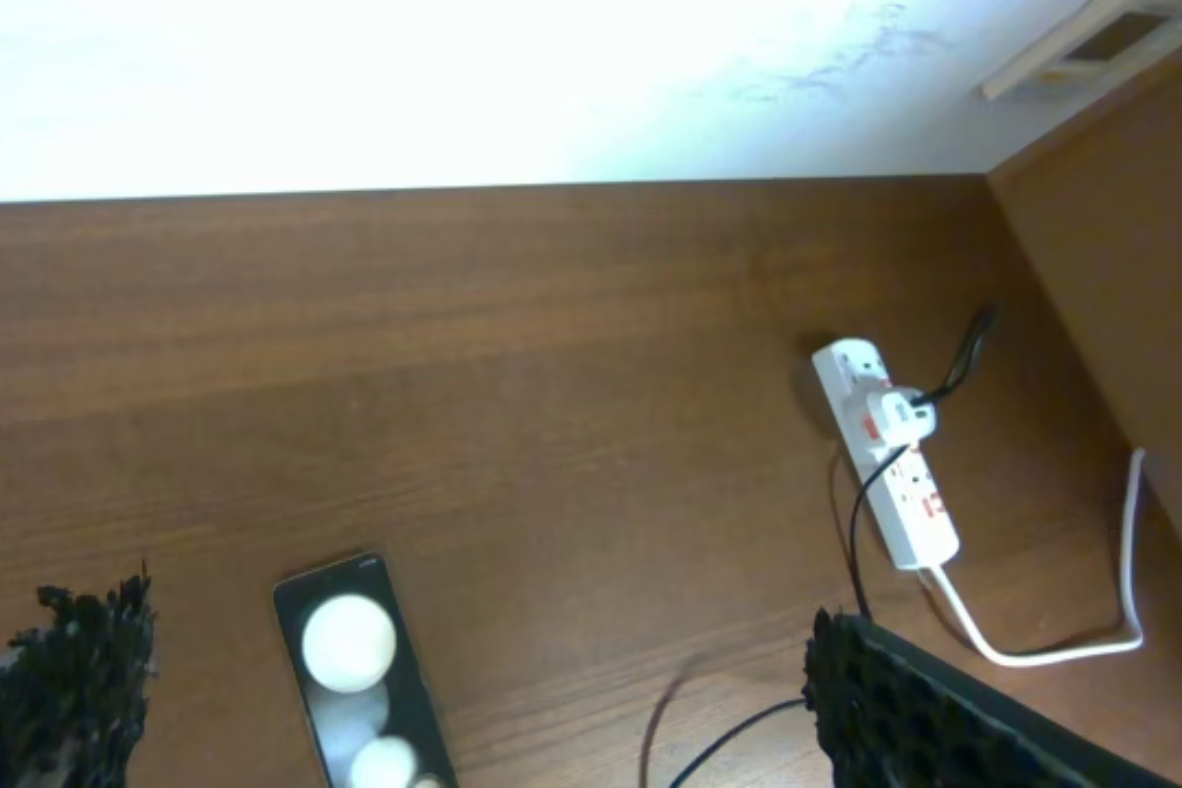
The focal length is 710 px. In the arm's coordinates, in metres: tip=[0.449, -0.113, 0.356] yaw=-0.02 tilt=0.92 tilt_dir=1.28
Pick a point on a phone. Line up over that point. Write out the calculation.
Phone: at (373, 723)
Spot straight below the gripper: (280, 693)
Error right in the picture ~ 0.055 m
Error up in the picture ~ -0.015 m
Picture right, in the arm's axes = (cos(yaw), sin(yaw)) = (cos(-0.02), sin(-0.02)) = (1.000, -0.020)
Picture up, in the arm's axes = (-sin(yaw), cos(yaw)) = (0.020, 1.000)
Move = error right * picture right + error up * picture up = 0.055 * (1.000, -0.020) + (-0.015) * (0.020, 1.000) = (0.055, -0.016) m
Goal = tip + move = (0.449, -0.113) + (0.055, -0.016) = (0.504, -0.129) m
Distance to move = sqrt(0.055**2 + (-0.016)**2) = 0.057 m
Lined up before the move (within 0.02 m)? 0.057 >= 0.02, so no
